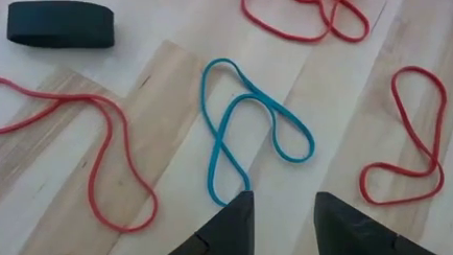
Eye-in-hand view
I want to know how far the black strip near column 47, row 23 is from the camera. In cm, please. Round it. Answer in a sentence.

The black strip near column 47, row 23 appears at a camera distance of 19 centimetres.

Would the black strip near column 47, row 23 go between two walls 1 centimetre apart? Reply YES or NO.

NO.

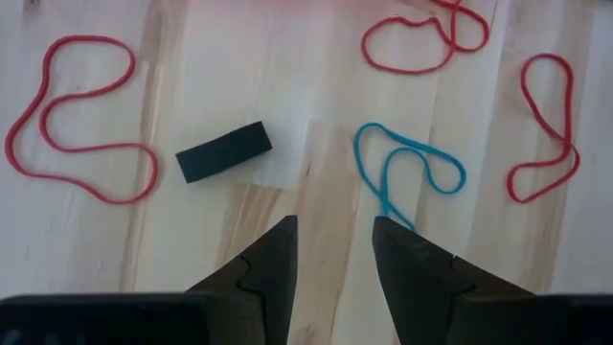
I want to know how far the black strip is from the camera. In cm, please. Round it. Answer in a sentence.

The black strip appears at a camera distance of 18 centimetres.

